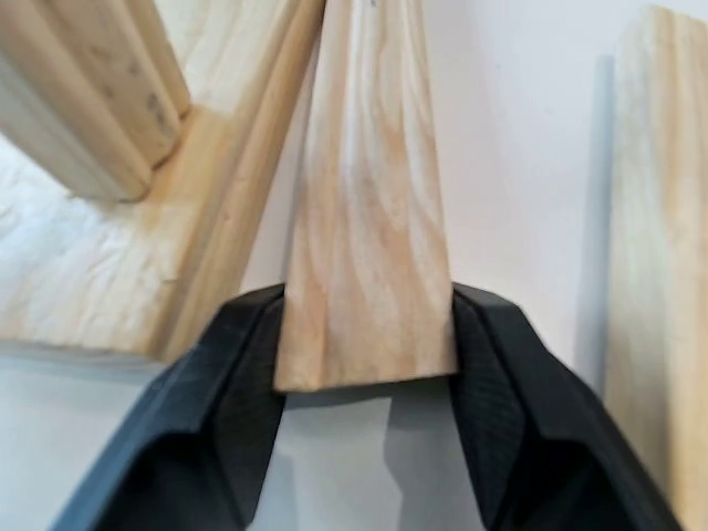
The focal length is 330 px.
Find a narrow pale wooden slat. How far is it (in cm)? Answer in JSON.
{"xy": [370, 199], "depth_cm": 9.1}
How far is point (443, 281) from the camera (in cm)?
8.5
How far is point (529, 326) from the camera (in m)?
0.07
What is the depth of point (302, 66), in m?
0.13
